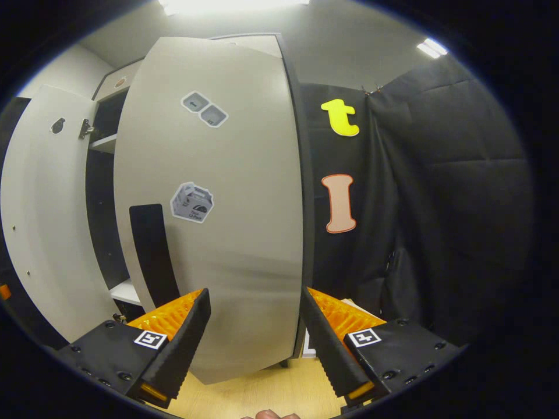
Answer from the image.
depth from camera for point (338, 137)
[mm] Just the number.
821
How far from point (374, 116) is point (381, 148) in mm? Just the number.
234
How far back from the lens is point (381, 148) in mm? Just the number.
839
